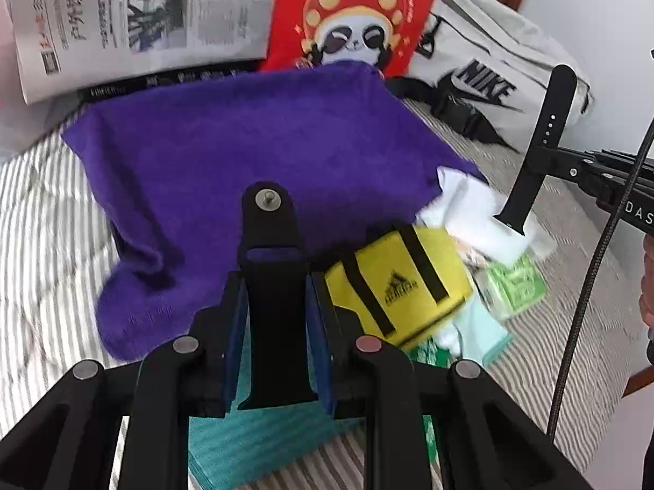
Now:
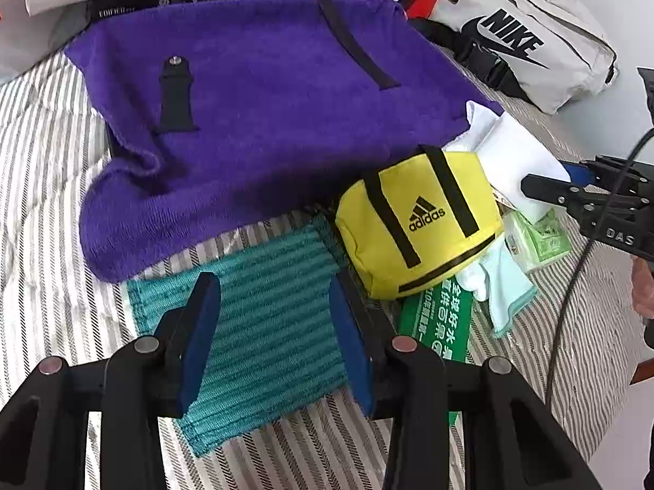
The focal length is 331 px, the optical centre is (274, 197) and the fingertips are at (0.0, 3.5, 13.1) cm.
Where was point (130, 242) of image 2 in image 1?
[143, 331]
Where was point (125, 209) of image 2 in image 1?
[135, 301]
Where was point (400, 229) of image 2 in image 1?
[377, 303]
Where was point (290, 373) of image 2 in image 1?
[287, 431]
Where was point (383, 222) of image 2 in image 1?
[360, 298]
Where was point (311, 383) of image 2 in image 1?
[306, 438]
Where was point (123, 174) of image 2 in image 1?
[131, 272]
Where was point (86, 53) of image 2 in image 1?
[82, 137]
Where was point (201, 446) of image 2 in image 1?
out of view
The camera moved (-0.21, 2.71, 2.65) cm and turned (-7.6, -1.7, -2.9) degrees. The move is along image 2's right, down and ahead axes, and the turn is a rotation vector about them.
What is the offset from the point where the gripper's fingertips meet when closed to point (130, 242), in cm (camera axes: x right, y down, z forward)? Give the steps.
Same point in image 1: (143, 331)
Lens distortion: too large to triangulate
Estimated depth ~ 15.4 cm
Right of the camera ~ -7.2 cm
Down from the camera ~ 2.2 cm
From the fingertips = (right, down, depth) - fingertips = (-7.2, 2.2, 15.4) - (0.0, 3.5, 13.1) = (-7.2, -1.3, 2.3) cm
Between the fingers? no
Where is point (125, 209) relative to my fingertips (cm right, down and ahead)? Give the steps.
Same point in image 1: (135, 301)
Lens distortion: too large to triangulate
Estimated depth ~ 14.8 cm
Right of the camera ~ -7.2 cm
Down from the camera ~ 0.6 cm
From the fingertips = (right, down, depth) - fingertips = (-7.2, 0.6, 14.8) - (0.0, 3.5, 13.1) = (-7.2, -2.9, 1.7) cm
Between the fingers? no
